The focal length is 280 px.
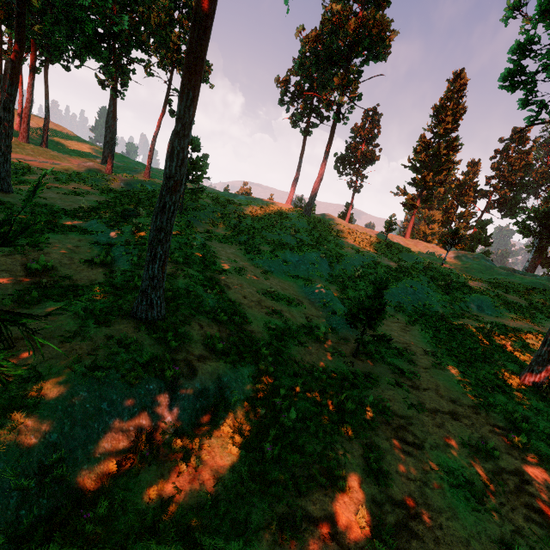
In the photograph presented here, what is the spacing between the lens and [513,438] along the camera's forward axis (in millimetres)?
8773

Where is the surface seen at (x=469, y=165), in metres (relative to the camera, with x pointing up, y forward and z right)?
(22.51, 56.50, 39.99)

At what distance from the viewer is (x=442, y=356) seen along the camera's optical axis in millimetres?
13297

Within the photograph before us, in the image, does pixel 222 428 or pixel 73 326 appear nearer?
pixel 222 428

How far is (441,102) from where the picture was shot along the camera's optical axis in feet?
131

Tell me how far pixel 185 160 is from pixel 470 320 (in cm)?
1966

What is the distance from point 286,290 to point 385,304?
6653 mm

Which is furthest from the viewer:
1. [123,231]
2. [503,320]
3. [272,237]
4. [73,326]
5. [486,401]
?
[272,237]

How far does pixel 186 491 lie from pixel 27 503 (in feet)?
7.75

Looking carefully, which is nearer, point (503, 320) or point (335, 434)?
point (335, 434)

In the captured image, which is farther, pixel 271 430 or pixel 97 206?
pixel 97 206

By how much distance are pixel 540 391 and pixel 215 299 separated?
1389 centimetres

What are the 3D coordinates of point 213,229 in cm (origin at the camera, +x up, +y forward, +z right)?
(389, 2370, -530)

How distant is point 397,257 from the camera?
3050cm

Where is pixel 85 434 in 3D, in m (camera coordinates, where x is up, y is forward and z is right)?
(-2.99, 5.16, -3.55)

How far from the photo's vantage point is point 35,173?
80.4 feet

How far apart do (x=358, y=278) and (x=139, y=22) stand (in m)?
37.7

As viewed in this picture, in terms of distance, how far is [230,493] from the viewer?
17.1 feet

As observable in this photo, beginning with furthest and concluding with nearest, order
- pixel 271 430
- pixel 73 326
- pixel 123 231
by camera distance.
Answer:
pixel 123 231 → pixel 73 326 → pixel 271 430

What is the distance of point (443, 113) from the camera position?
136 feet

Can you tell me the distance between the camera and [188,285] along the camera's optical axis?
456 inches

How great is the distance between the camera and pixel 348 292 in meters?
18.2

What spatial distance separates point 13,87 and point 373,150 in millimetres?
46648
